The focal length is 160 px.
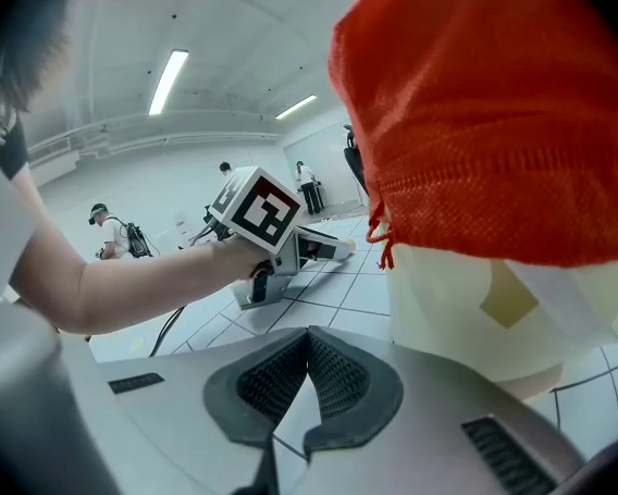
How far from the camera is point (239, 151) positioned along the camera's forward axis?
3.994 meters

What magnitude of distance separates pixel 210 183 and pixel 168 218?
49.97 inches

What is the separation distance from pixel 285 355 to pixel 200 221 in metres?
3.950

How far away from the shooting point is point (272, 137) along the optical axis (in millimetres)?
4650

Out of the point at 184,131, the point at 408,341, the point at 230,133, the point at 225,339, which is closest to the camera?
the point at 408,341

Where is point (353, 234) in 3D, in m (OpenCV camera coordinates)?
(0.102, -0.030, 0.372)

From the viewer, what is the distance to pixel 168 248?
264.5 cm

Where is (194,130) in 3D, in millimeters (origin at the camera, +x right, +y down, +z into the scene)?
(-2492, -2528, 2660)

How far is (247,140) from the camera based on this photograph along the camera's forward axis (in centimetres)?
417.8

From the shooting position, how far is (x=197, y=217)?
3143 mm

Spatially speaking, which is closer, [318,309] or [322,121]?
[318,309]

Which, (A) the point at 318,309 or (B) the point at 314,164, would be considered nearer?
(A) the point at 318,309

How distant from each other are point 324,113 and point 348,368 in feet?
18.304

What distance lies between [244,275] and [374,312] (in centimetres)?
15.6

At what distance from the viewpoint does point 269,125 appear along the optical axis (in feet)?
14.144

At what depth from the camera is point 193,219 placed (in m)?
3.068

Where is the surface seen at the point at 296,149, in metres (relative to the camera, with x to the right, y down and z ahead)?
(-0.417, -3.205, 4.885)

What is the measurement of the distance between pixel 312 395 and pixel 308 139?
5660 mm

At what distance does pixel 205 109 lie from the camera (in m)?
2.481

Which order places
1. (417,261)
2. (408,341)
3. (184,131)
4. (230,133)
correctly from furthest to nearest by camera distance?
(230,133) → (184,131) → (408,341) → (417,261)

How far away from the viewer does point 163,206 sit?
2597 millimetres

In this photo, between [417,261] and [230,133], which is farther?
[230,133]

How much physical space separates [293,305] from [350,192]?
5008 millimetres
